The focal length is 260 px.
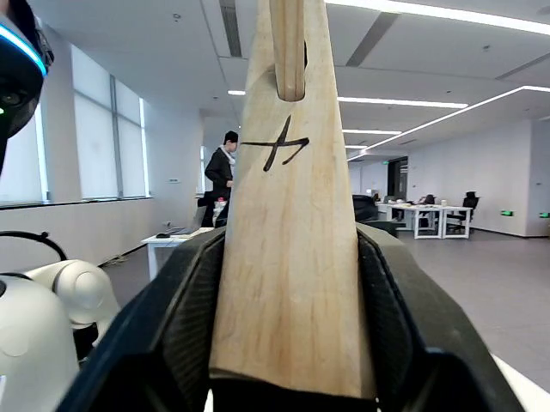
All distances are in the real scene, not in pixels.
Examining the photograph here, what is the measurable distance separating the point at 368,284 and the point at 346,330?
1.3 cm

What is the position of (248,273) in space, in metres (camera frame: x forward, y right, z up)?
(0.073, -0.010, -0.016)

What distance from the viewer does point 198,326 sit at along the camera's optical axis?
0.063m

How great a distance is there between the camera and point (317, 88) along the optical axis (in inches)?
3.95

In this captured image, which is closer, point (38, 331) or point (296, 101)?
point (296, 101)

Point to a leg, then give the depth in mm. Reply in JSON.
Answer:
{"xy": [289, 258], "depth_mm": 74}

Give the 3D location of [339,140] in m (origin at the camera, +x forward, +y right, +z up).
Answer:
(0.092, 0.019, 0.027)

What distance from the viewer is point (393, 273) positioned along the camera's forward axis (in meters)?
0.061

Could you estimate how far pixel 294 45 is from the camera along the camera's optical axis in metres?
0.087

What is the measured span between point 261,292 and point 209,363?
0.022 m

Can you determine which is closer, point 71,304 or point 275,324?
point 275,324

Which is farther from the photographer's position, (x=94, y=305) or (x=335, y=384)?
(x=94, y=305)

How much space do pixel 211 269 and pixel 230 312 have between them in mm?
13

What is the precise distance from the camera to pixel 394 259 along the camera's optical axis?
6.5cm

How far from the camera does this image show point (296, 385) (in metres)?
0.062

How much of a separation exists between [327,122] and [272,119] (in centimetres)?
2.0

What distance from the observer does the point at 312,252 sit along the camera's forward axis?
0.245ft

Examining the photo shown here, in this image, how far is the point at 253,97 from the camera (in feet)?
0.328
